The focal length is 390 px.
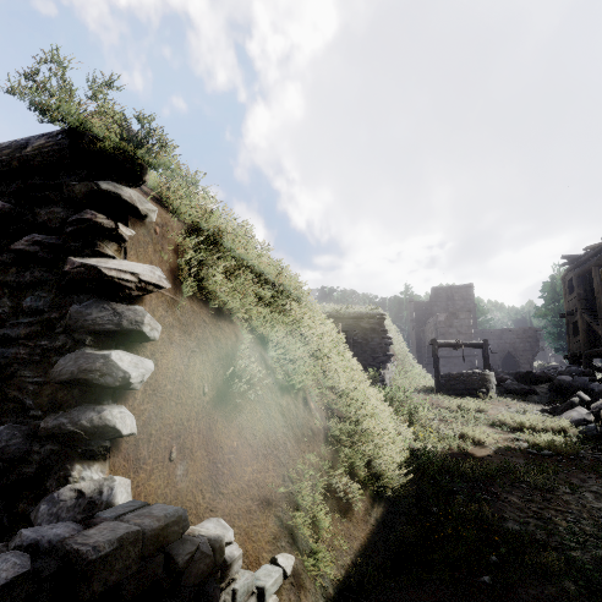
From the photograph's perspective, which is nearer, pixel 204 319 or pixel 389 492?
pixel 204 319

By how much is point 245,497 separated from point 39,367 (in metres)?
1.40

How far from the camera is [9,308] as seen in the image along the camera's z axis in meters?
2.32

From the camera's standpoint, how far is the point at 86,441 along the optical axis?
1727 mm

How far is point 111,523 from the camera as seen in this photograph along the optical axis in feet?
4.32

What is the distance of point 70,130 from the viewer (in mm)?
2458

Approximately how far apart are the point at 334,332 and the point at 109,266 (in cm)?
438

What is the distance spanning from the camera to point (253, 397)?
9.34ft

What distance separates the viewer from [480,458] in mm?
6353

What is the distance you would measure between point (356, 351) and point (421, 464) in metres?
11.1

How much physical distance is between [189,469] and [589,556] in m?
4.00

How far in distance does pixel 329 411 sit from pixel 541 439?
5.39 m

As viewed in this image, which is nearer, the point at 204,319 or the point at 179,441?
the point at 179,441

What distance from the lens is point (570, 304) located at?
25175 millimetres

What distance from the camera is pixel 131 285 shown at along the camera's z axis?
81.8 inches

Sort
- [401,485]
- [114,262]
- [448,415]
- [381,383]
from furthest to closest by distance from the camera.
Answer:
[381,383] → [448,415] → [401,485] → [114,262]

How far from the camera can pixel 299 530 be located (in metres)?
2.64

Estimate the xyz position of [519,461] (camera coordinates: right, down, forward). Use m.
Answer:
(3.69, 2.72, 6.29)

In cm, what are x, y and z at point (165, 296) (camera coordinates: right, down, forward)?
(-87, -2, 257)

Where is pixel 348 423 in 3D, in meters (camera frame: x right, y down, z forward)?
(0.48, 1.24, 3.84)

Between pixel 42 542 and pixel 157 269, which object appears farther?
pixel 157 269

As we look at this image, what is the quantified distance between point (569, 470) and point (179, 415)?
6.56m

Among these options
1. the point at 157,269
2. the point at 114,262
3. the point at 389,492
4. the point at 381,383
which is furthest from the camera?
the point at 381,383
